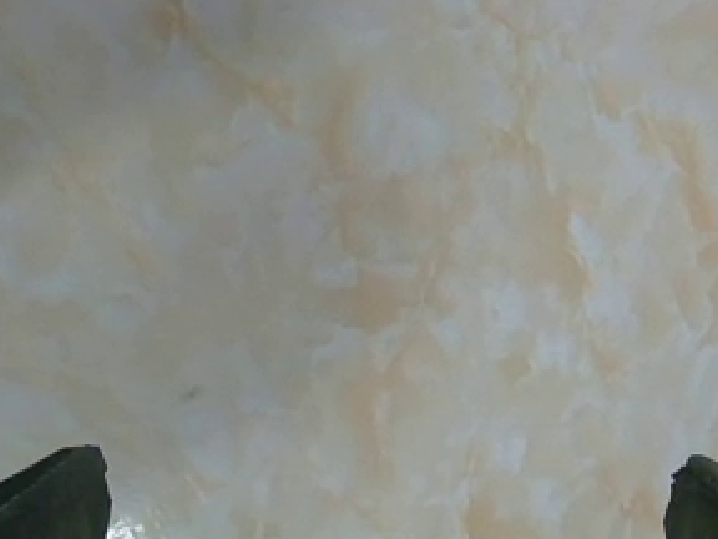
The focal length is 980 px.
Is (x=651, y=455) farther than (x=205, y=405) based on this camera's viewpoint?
Yes

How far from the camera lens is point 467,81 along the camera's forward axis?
9.64 inches

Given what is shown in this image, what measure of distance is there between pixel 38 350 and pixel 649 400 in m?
0.182

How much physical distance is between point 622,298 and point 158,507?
0.144m

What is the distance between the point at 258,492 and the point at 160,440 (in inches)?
1.15

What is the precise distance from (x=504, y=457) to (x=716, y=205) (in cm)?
10.1

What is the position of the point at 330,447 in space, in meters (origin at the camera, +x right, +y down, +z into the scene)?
(-0.007, 0.045, 0.243)

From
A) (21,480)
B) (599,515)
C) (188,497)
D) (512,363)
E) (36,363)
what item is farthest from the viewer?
(599,515)

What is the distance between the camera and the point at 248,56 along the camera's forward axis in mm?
217

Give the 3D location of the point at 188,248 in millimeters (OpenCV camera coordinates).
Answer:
(-38, -4, 217)

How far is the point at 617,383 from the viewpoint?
0.287 meters

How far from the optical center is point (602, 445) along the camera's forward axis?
0.945ft

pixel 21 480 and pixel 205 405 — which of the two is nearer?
pixel 21 480

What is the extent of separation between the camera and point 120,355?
0.213 m

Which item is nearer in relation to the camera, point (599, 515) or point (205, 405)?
point (205, 405)

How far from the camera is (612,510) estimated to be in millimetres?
295

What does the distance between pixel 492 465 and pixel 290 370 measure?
0.234 feet

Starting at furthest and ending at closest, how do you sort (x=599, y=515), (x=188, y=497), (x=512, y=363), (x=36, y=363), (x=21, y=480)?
(x=599, y=515) → (x=512, y=363) → (x=188, y=497) → (x=36, y=363) → (x=21, y=480)

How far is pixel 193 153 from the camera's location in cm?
21.4

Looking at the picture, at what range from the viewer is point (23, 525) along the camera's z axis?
116 mm

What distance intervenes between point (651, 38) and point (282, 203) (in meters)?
0.118

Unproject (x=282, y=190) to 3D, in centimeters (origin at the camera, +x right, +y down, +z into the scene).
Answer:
(-1.7, -1.7, 22.5)

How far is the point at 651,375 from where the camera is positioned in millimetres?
293
